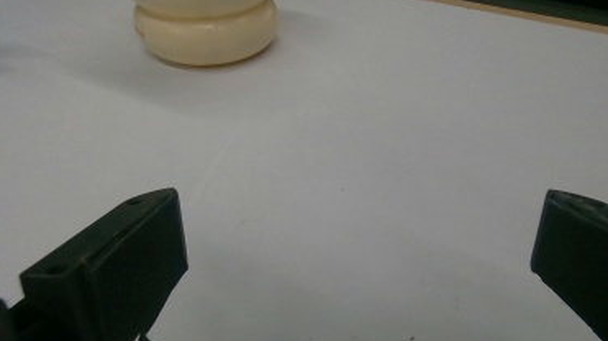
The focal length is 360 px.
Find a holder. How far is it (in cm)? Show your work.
Position in the image: (205, 20)
Opposite edges: (138, 31), (274, 31)
Apparent span = 274 - 138 = 136 px
Real span ≈ 9.0 cm
Depth = focal length × real span / apparent span = 360 × 9.0 / 136 = 23.8 cm
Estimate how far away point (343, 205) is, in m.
0.16
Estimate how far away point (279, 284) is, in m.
0.14
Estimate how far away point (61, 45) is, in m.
0.27
